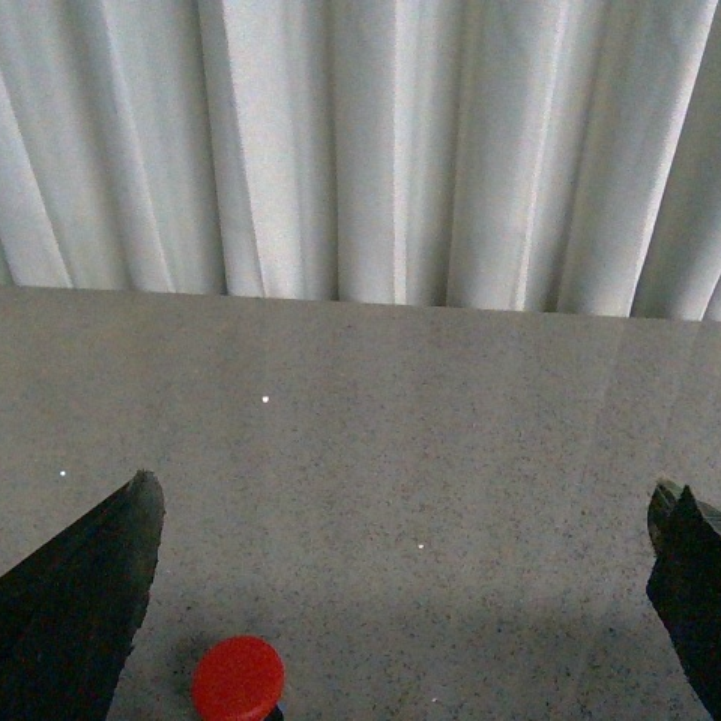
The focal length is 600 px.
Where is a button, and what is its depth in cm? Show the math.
Location: (239, 681)
Opposite edges: (193, 678), (284, 678)
Apparent size = 284 − 193 = 91 px
Physical size ≈ 3.8 cm
Distance = focal length × physical size / apparent size = 600 × 3.8 / 91 = 25.1 cm
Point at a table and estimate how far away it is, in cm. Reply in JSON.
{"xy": [467, 452], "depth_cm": 47.7}
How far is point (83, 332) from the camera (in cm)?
65.7
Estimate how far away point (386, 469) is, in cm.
46.2
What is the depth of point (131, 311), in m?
0.70
